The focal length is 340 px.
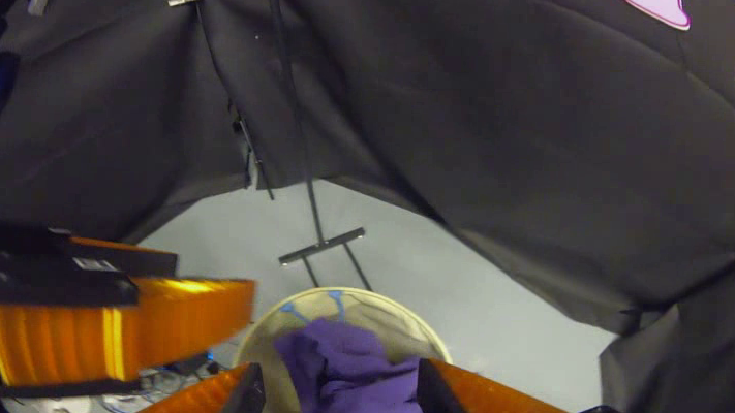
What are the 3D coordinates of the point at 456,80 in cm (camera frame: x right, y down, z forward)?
(18.5, -29.1, 61.7)

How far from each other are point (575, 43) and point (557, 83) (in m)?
0.098

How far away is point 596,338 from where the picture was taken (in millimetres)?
629

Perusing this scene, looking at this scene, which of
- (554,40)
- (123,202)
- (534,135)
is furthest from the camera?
(123,202)

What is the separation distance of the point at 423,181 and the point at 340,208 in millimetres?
254

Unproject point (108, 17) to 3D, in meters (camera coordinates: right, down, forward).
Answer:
(-0.666, -0.600, 0.537)

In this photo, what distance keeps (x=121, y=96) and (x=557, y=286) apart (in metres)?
1.324

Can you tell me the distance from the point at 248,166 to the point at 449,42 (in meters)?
0.856

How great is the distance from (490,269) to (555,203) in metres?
0.250

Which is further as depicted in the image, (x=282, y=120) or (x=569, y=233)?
(x=282, y=120)

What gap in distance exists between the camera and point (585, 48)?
1.360 ft

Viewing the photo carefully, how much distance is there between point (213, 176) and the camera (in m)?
1.094

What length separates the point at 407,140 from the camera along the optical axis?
796mm

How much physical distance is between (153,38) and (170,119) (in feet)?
0.993

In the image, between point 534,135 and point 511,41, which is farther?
point 534,135

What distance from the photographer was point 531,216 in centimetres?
73.3

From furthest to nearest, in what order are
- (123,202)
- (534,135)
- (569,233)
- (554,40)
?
(123,202)
(569,233)
(534,135)
(554,40)

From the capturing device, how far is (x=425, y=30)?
0.566 m

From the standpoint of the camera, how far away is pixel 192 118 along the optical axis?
0.923m

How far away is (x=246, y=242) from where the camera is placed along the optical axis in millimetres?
875

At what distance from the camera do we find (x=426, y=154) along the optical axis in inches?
31.33

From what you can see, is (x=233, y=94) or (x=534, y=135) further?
(x=233, y=94)

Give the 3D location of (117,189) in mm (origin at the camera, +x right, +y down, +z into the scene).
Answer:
(-805, -74, 857)
